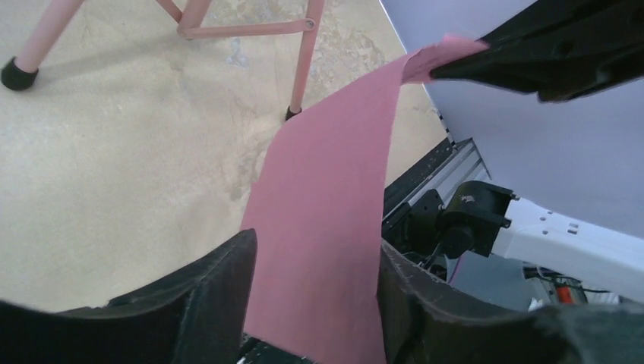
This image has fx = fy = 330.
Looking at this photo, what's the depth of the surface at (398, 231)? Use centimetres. In camera coordinates, the surface at (398, 231) has a depth of 48.7 centimetres.
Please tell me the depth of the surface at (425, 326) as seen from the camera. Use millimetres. The surface at (425, 326) has a depth from the camera of 63 millimetres.
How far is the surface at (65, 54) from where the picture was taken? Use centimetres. The range from the camera to the surface at (65, 54) is 29.5 centimetres.
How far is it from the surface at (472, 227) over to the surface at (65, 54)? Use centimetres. Measured point to point, the surface at (472, 227) and the surface at (65, 54) are 45.6 centimetres apart.
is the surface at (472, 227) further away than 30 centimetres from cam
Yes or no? Yes
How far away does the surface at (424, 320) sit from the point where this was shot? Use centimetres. From the viewpoint of this photo, the surface at (424, 320) is 6.3 centimetres away.
